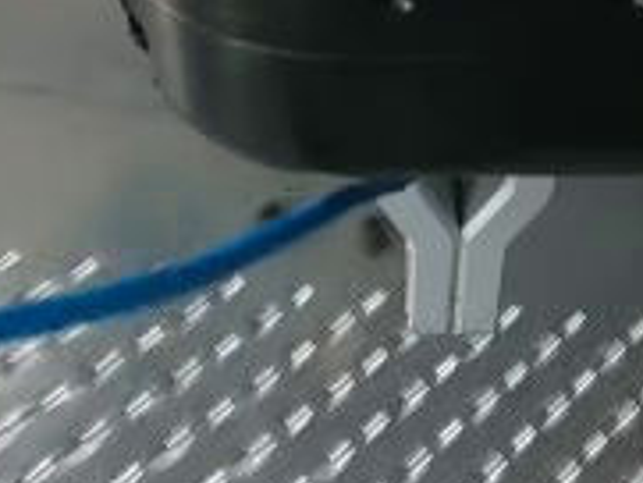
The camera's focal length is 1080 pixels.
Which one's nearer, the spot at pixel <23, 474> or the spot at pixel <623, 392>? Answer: the spot at pixel <23, 474>
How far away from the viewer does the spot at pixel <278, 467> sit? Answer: 26.3 centimeters
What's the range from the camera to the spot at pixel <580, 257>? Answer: 32.7 centimeters
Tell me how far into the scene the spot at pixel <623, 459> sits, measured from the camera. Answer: 28.1 centimeters
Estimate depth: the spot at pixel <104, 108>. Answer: 33.6 centimeters
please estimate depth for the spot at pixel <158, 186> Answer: 31.7 centimeters
